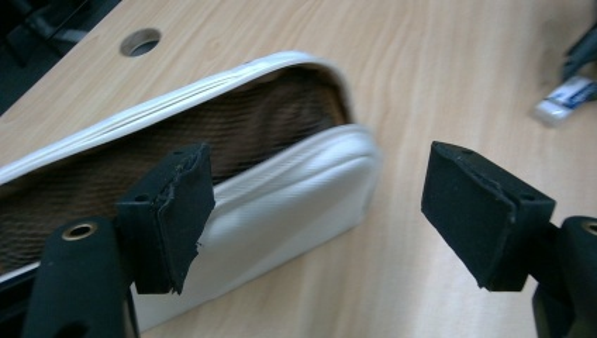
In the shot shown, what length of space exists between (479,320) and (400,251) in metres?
0.05

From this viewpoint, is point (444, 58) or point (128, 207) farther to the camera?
point (444, 58)

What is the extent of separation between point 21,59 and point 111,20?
160.7 centimetres

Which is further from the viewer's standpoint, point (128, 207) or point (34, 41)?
point (34, 41)

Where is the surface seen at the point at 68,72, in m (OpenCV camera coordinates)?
(-0.256, -0.107, 0.336)

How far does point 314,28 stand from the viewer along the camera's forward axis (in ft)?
1.03

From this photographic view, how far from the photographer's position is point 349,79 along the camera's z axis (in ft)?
0.89

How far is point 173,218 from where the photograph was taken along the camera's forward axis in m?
0.08

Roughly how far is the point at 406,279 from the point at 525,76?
19.5 centimetres

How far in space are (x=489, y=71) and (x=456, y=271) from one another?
0.566 feet

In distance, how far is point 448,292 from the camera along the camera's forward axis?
0.576 feet

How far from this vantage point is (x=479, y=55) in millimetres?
263

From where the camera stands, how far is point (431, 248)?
189 mm

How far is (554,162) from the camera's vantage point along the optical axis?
8.08 inches

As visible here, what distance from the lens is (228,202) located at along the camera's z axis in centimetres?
13.9

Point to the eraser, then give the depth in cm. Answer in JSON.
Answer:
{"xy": [563, 99], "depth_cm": 21.5}

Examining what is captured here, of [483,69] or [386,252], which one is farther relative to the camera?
[483,69]

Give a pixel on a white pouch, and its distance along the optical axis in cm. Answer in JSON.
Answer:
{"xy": [282, 204], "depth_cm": 14.9}

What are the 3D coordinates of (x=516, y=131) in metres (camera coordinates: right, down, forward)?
(0.158, -0.027, 0.221)
